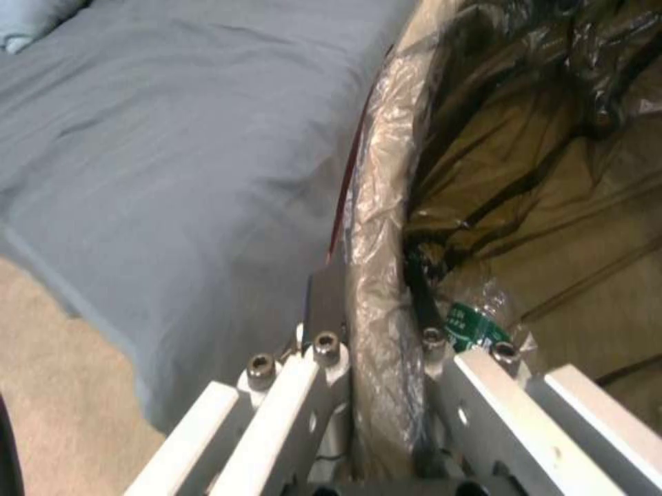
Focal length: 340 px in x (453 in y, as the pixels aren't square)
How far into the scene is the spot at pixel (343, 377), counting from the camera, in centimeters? It's about 9.7 centimeters away.
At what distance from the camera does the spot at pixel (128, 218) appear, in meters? Close to 0.330 meters.
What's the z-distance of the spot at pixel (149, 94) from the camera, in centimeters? I'd estimate 47.9 centimeters.
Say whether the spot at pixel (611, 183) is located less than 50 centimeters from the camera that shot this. Yes
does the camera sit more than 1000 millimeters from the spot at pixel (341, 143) No
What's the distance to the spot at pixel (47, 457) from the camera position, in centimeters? Depth: 52.8 centimeters.
